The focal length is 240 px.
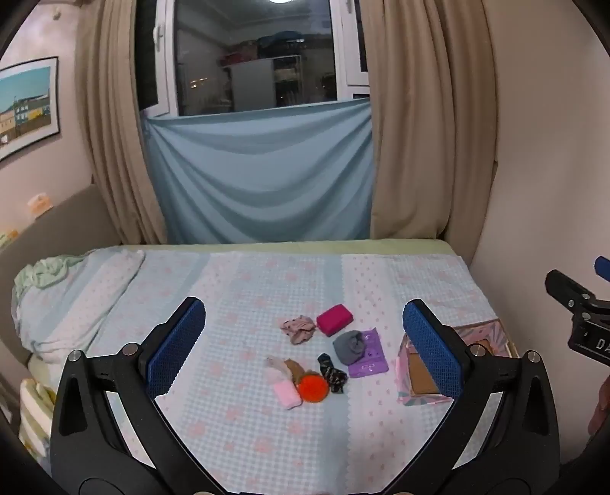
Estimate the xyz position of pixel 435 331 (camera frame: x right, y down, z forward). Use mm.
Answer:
(56, 40, 83)

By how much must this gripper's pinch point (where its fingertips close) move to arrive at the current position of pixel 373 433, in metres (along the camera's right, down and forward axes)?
(0.168, 0.435, 0.266)

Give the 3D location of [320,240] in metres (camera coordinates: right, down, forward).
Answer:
(0.092, 0.008, 1.292)

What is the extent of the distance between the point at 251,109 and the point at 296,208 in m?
0.55

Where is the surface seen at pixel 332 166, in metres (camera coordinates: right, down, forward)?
(0.135, -0.344, 1.080)

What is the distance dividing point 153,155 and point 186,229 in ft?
1.55

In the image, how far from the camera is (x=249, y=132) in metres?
0.98

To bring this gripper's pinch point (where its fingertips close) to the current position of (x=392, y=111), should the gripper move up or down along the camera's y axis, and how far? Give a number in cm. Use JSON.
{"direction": "up", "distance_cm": 50.7}

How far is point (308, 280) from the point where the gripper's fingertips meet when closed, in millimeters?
770

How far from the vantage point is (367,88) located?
2.725ft

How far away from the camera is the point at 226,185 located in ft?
3.67

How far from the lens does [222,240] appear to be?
127.1 centimetres

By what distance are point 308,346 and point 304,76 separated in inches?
41.54

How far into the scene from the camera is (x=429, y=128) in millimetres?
722

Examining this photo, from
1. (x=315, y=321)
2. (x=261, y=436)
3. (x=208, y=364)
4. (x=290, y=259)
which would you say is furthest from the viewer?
(x=290, y=259)

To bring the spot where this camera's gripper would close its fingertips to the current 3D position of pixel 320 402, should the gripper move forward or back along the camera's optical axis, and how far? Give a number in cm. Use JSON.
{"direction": "forward", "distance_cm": 36.1}

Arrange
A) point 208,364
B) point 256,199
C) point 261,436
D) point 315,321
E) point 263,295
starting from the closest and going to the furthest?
point 261,436, point 208,364, point 315,321, point 263,295, point 256,199

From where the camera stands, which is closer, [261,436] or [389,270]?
[261,436]

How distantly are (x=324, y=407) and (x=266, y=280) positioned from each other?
1.782 ft

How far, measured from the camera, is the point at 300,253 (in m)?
1.03

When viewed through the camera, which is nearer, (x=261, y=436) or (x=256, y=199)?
(x=261, y=436)

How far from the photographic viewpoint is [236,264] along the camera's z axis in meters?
1.00

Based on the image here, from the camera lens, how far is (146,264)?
102.5cm

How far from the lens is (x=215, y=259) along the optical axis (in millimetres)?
1042

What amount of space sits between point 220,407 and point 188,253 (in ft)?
2.66

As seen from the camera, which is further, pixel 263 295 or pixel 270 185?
pixel 270 185

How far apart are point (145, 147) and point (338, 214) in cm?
108.8
